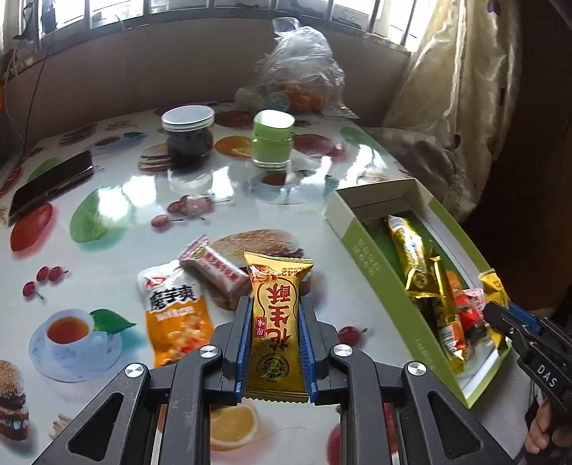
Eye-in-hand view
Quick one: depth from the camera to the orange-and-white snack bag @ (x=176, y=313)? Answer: About 16.3 centimeters
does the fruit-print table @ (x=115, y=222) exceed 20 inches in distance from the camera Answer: No
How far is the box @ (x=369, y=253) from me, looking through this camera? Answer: About 21.1 centimeters
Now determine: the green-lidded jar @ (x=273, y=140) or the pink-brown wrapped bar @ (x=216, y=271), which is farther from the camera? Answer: The green-lidded jar
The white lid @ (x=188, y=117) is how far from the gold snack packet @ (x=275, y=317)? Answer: About 27.6 centimeters
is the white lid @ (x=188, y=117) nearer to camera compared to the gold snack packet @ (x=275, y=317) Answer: No
